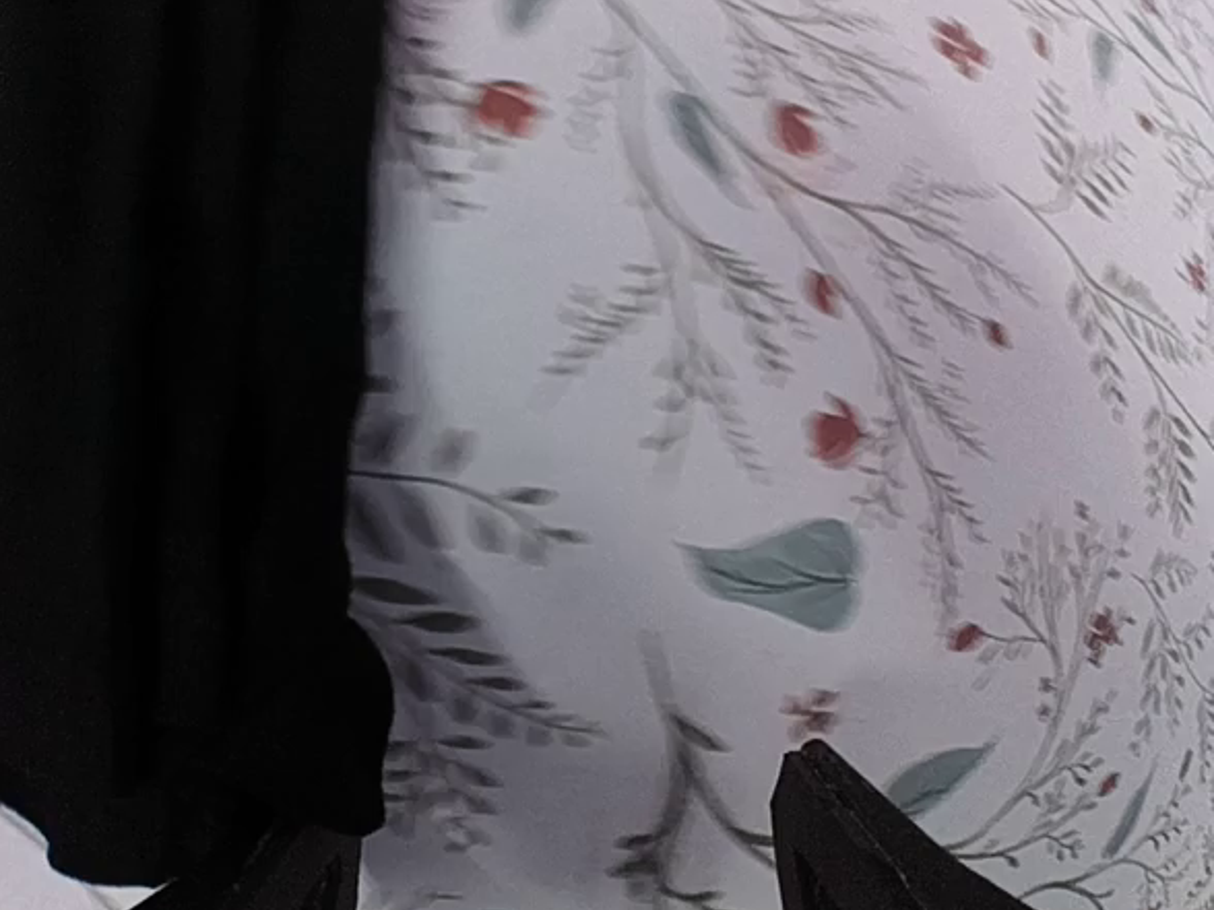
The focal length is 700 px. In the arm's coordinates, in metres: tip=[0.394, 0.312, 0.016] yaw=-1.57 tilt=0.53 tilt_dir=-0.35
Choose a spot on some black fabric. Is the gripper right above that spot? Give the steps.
Black fabric: at (133, 114)
Spot straight below the gripper: (554, 759)
Gap right in the image ≈ -0.063 m
Gap up in the image ≈ 0.100 m
Image right, in the arm's axes = (cos(yaw), sin(yaw)) = (cos(-1.57), sin(-1.57)) = (0.001, -1.000)
Image up, in the arm's axes = (-sin(yaw), cos(yaw)) = (1.000, 0.001)
Move = gap right * image right + gap up * image up = -0.063 * (0.001, -1.000) + 0.100 * (1.000, 0.001) = (0.100, 0.063) m
Target = tip + move = (0.394, 0.312) + (0.100, 0.063) = (0.494, 0.375) m
Length of the move = sqrt(0.100^2 + 0.063^2) = 0.118 m
Lined up (within 0.02 m)? 0.118 >= 0.02, so no
